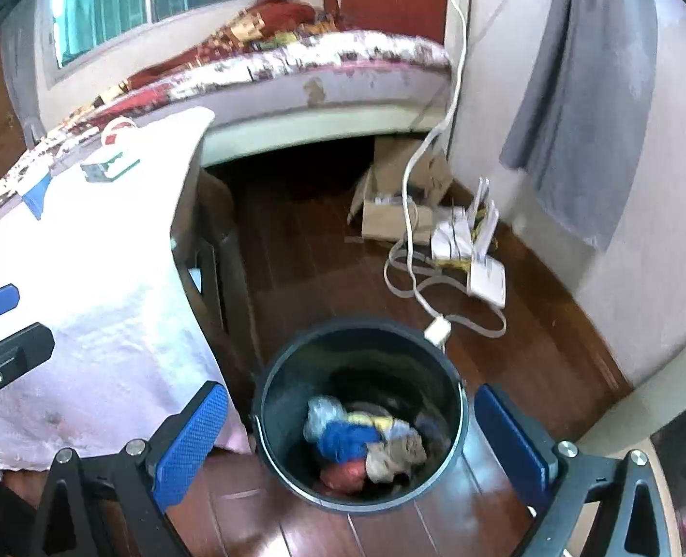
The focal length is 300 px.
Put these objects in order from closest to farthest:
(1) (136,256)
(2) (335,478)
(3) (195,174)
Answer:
(1) (136,256) → (3) (195,174) → (2) (335,478)

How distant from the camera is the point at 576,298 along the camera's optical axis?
1.959 feet

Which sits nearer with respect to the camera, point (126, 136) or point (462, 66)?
point (126, 136)

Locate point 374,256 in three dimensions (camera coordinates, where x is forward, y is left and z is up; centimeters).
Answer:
(82.1, -8.6, 6.0)

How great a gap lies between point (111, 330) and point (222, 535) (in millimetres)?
441

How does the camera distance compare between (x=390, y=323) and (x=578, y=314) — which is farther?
(x=578, y=314)

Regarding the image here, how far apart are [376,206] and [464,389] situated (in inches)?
23.23

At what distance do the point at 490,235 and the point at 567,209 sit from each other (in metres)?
0.313

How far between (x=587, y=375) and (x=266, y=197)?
3.840 feet

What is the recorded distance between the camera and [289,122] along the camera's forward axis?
0.703m

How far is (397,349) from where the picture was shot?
39.1 centimetres

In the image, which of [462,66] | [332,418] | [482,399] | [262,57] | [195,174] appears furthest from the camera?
[462,66]

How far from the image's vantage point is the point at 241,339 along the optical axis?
55.2 cm

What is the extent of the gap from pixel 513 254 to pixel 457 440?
68.2cm

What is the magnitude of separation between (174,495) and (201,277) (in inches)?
26.75

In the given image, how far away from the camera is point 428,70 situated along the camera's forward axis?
2.272ft

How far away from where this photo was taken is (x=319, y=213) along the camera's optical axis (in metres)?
0.967

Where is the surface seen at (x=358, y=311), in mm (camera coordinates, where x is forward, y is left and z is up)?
(697, -36, -78)

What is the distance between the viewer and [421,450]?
36.4cm

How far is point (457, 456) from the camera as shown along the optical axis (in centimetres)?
25.6

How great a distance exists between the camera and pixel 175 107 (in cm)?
54.4

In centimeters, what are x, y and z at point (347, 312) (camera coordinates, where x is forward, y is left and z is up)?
(69.5, -1.0, -7.9)
